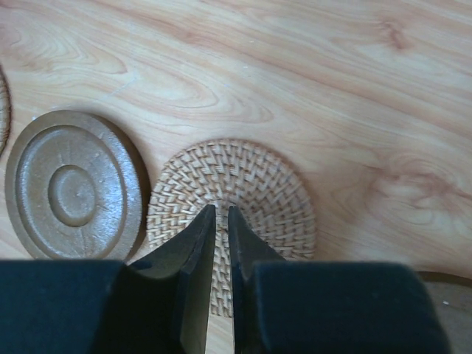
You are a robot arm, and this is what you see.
The distance from the camera to the glossy brown ringed coaster seen at (77, 188) is 18 centimetres.
Moving straight along its axis, the tool tip reaches the level of the tan woven round coaster seen at (223, 173) after 2 centimetres.
For the fingers to line up with the glossy brown ringed coaster seen at (77, 188), the hand should shift 9 centimetres to the left.
